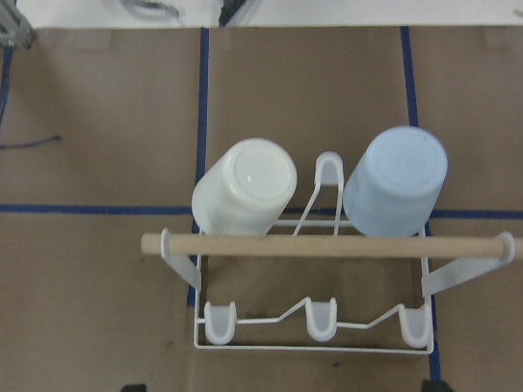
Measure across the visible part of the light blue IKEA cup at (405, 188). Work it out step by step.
Actual size ~ 6.7 cm
Opposite edges: (357, 164), (435, 203)
Apparent size = sqrt((435 - 357)**2 + (203 - 164)**2) = 87 px
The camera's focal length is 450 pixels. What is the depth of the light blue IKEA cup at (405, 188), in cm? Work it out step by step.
Distance from the camera = focal length * actual size / apparent size = 450 * 6.7 / 87 = 34.7 cm
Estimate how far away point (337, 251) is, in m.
0.283
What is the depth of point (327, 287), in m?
0.452
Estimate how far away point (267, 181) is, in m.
0.315
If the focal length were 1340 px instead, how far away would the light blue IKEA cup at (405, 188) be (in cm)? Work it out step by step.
Distance from the camera = focal length * actual size / apparent size = 1340 * 6.7 / 87 = 103.2 cm
